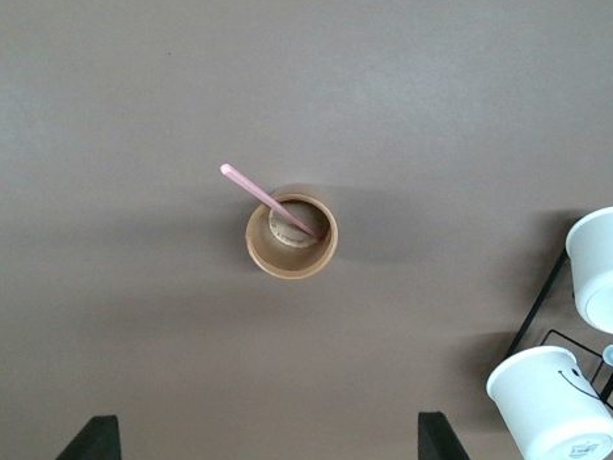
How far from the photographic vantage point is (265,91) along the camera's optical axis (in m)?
0.55

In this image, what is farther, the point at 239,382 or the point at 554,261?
the point at 239,382

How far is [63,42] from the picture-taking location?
0.55 metres

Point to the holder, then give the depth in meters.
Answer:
[291, 239], 0.559 meters

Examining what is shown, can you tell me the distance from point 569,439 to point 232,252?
38.0 centimetres

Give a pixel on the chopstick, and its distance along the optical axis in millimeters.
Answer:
(262, 198), 424 millimeters

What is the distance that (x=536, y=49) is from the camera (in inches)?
21.05

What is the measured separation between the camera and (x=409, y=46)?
539mm

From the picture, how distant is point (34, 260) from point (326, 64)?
40.7cm

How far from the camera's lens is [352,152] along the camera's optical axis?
0.56 meters

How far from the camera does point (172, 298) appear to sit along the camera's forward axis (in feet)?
1.96

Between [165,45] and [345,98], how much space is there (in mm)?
202

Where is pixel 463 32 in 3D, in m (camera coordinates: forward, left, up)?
(0.535, -0.165, 0.208)

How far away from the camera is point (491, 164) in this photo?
557 millimetres

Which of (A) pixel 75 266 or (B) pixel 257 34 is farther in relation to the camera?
(A) pixel 75 266

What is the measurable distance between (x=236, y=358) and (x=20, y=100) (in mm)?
384

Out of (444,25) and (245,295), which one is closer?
(444,25)

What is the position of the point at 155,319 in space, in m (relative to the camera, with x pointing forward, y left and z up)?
(0.602, 0.181, -0.106)

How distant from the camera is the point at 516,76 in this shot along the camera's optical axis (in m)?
0.54
